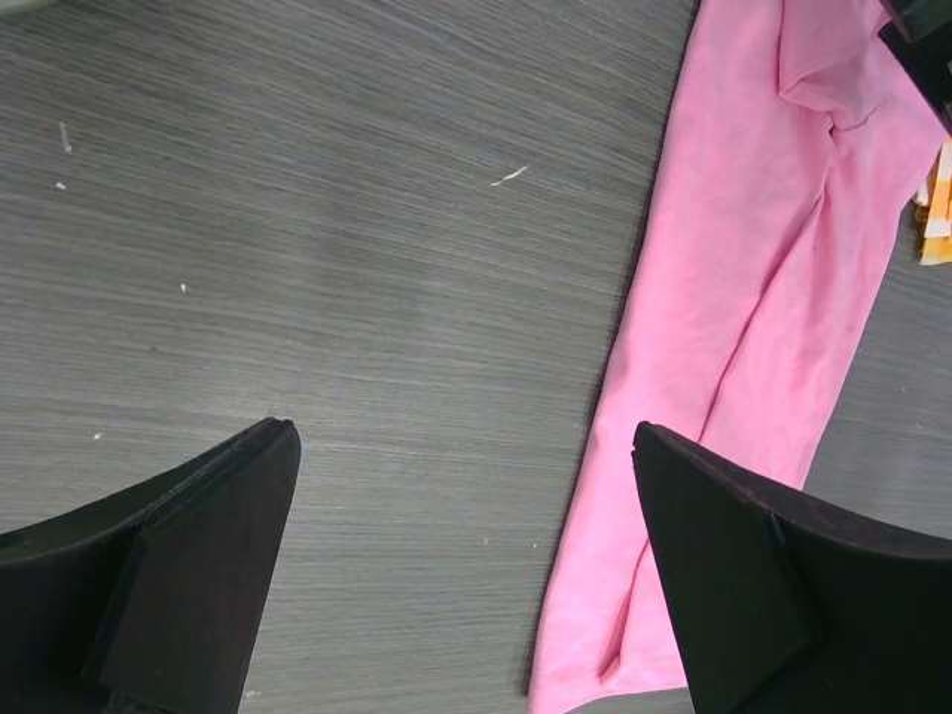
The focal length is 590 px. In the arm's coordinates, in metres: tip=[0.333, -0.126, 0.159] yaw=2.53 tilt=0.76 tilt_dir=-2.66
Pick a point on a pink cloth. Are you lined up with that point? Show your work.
Pink cloth: at (801, 140)
Where the gripper would land if it went straight down: (344, 339)
Error right in the image ≈ 0.286 m
Error up in the image ≈ 0.106 m
Image right, in the arm's axes = (cos(yaw), sin(yaw)) = (cos(2.53), sin(2.53)) = (-0.819, 0.574)
Image up, in the arm's axes = (-sin(yaw), cos(yaw)) = (-0.574, -0.819)
Move = error right × image right + error up × image up = 0.286 × (-0.819, 0.574) + 0.106 × (-0.574, -0.819) = (-0.295, 0.077) m
Target = tip + move = (0.333, -0.126) + (-0.295, 0.077) = (0.038, -0.049) m
Length of the move = √((-0.295)² + 0.077²) = 0.305 m
Lined up (within 0.02 m)? 0.305 ≥ 0.02, so no
